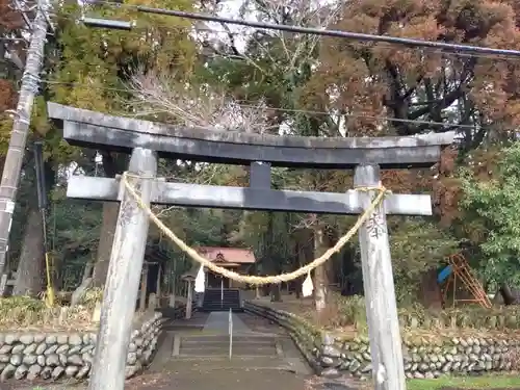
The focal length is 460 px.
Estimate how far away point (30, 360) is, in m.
9.734
